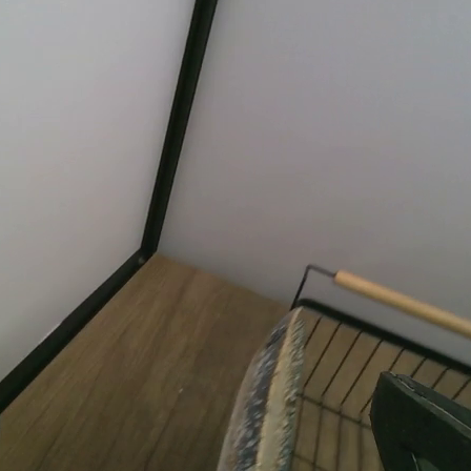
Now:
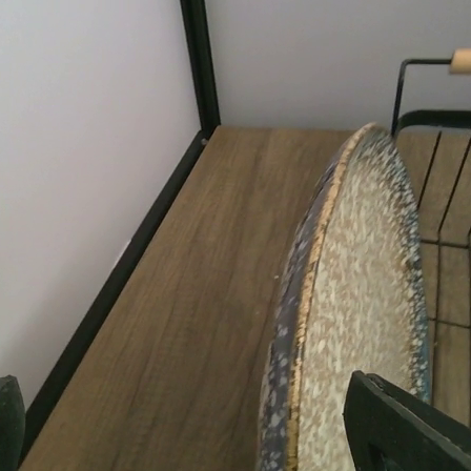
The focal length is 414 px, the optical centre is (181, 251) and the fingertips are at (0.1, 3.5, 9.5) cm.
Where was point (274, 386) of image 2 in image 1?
[251, 427]
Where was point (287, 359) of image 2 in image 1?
[261, 413]
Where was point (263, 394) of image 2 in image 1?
[237, 435]
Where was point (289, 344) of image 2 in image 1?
[263, 406]
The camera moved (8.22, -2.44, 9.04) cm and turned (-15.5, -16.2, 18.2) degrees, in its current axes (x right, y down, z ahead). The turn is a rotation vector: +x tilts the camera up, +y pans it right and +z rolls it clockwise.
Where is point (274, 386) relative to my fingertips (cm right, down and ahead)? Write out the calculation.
Same point in image 1: (251, 427)
Lens distortion: small
Without the rotation = (251, 427) rotated by (15.5, 16.2, -18.2) degrees = (408, 268)
Disparity in x = 408 - 274 = 134 px
Pixels from centre = 408 - 181 = 227 px
Depth = (focal length * move right - pixels from centre * move ahead) / disparity = (414 * 8.22 - 227 * 9.04) / 134 = (3403.08 - 2052.08) / 134 = 1351 / 134 = 10.1 cm
Right of the camera = (x - centre x) * depth / focal length = (274 - 181) * 10.1 / 414 = 2.3 cm
Down from the camera = (y - centre y) * depth / focal length = (386 - 251) * 10.1 / 414 = 3.3 cm
From the fingertips = (right, down, depth) - fingertips = (2.3, 3.3, 10.1) - (0.1, 3.5, 9.5) = (2.2, -0.2, 0.6) cm
Between the fingers? maybe
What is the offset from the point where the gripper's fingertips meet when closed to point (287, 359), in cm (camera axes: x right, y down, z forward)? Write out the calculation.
Same point in image 1: (261, 413)
Lens distortion: small
Without the rotation = (261, 413) rotated by (15.5, 16.2, -18.2) degrees = (416, 252)
Disparity in x = 416 - 287 = 129 px
Pixels from centre = 416 - 181 = 235 px
Depth = (focal length * move right - pixels from centre * move ahead) / disparity = (414 * 8.22 - 235 * 9.04) / 129 = (3403.08 - 2124.4) / 129 = 1278.68 / 129 = 9.9 cm
Right of the camera = (x - centre x) * depth / focal length = (287 - 181) * 9.9 / 414 = 2.5 cm
Down from the camera = (y - centre y) * depth / focal length = (359 - 251) * 9.9 / 414 = 2.6 cm
From the fingertips = (right, down, depth) - fingertips = (2.5, 2.6, 9.9) - (0.1, 3.5, 9.5) = (2.4, -0.9, 0.4) cm
Between the fingers? maybe
